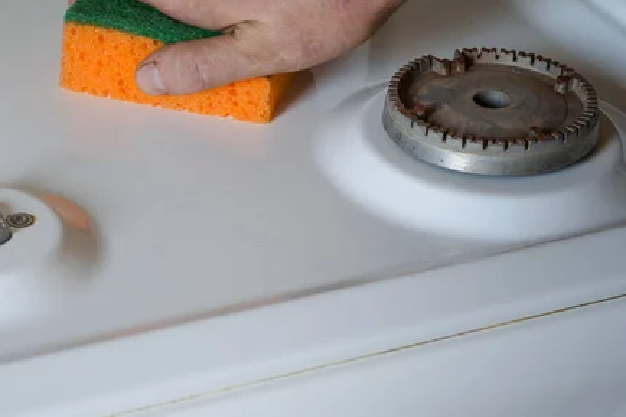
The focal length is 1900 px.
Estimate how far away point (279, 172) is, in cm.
80.7
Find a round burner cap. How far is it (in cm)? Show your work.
Location: (492, 111)
Edges: (385, 106), (596, 120)
Size in pixels = sqrt((596 - 385)^2 + (120 - 106)^2) = 211 px
True size: about 8.9 cm
Distance from the camera = focal length * true size / size in pixels = 1900 * 8.9 / 211 = 80.1 cm
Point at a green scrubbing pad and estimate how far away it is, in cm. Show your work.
Location: (133, 19)
Edges: (71, 6), (219, 33)
Size in pixels = sqrt((219 - 71)^2 + (33 - 6)^2) = 150 px
True size: about 6.8 cm
Distance from the camera = focal length * true size / size in pixels = 1900 * 6.8 / 150 = 86.1 cm
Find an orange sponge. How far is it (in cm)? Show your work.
Location: (139, 36)
Edges: (64, 31), (277, 106)
Size in pixels = sqrt((277 - 64)^2 + (106 - 31)^2) = 226 px
True size: about 10.2 cm
Distance from the camera = focal length * true size / size in pixels = 1900 * 10.2 / 226 = 85.8 cm
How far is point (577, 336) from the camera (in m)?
0.717
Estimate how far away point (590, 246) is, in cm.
73.7
